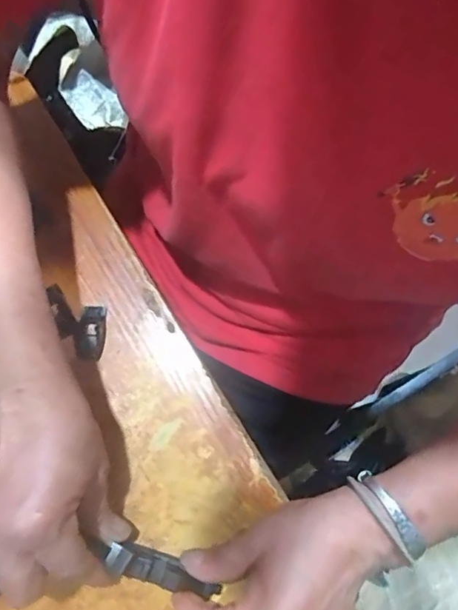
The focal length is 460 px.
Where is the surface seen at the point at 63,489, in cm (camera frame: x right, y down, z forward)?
(-9.0, 10.0, 24.8)

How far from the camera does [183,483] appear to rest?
1.085 ft

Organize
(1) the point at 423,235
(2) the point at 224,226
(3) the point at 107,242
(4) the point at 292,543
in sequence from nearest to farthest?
(1) the point at 423,235
(4) the point at 292,543
(2) the point at 224,226
(3) the point at 107,242

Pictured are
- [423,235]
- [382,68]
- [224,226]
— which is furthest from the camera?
[224,226]

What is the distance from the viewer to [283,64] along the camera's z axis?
21.8cm

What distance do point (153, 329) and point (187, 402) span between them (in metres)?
0.063

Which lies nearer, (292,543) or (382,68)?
(382,68)

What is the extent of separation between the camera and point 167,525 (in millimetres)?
323

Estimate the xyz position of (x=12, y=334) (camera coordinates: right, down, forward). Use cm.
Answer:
(-12.7, 1.7, 26.9)

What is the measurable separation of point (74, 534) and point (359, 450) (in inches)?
27.16

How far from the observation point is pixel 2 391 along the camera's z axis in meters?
0.262

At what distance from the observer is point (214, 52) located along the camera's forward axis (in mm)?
220

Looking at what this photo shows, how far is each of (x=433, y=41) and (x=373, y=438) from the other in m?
0.769

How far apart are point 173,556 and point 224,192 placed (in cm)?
24.5

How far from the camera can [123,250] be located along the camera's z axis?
15.04 inches

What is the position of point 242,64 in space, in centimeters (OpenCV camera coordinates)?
(0.6, -11.4, 22.2)

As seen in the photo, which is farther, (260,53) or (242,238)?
(242,238)

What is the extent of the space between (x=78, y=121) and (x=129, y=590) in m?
0.505

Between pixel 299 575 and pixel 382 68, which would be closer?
pixel 382 68

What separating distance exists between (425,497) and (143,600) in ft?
0.649

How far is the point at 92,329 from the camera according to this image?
357 mm

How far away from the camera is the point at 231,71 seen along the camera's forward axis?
0.742ft

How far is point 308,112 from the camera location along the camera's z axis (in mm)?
229
